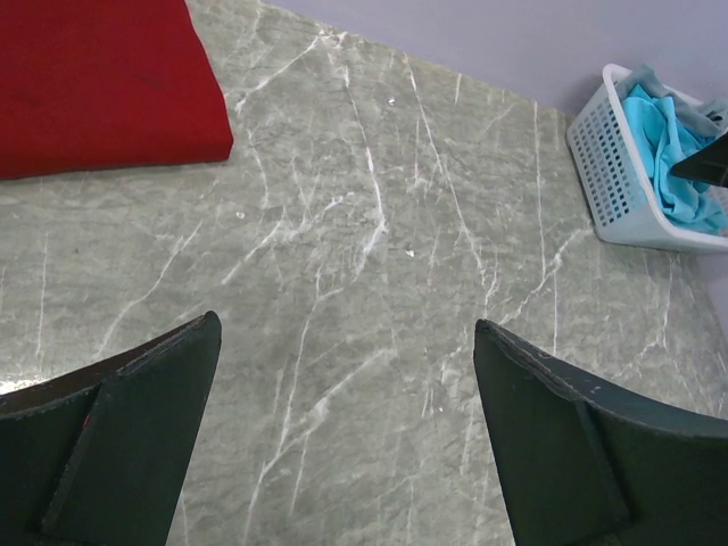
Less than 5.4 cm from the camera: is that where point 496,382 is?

no

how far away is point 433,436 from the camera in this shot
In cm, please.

40.5 cm

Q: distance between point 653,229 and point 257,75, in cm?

50.5 cm

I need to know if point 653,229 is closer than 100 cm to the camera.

yes

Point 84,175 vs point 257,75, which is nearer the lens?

point 84,175

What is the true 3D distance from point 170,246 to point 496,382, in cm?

30.3 cm

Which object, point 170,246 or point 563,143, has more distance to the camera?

point 563,143

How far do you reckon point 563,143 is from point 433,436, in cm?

50.9 cm

